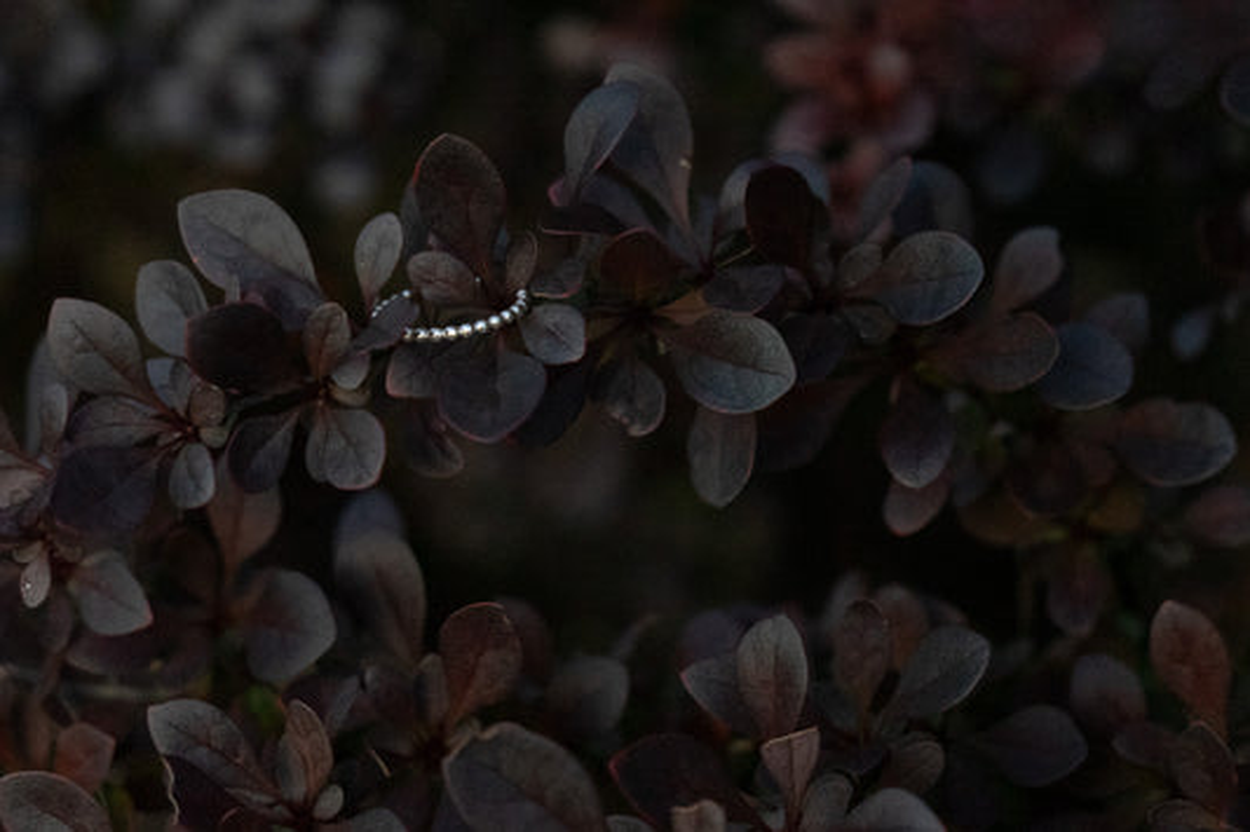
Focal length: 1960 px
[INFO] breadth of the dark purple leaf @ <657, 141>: 10 mm.
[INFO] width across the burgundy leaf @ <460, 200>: 10 mm.
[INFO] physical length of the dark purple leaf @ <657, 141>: 21 mm.
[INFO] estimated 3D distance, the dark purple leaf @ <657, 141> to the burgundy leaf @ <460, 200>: 30 mm.
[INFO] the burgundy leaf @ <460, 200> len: 18 mm.
